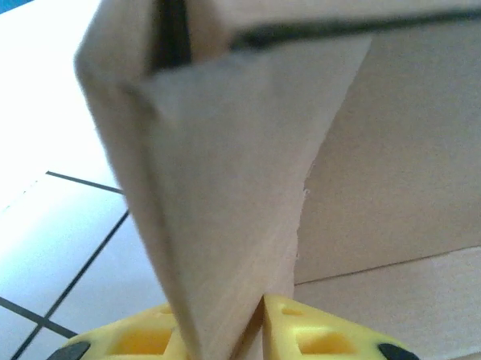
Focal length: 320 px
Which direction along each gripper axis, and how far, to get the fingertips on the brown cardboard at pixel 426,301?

10 centimetres right, 4 centimetres down, 5 centimetres forward.

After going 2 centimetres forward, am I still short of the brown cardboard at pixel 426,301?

Yes.

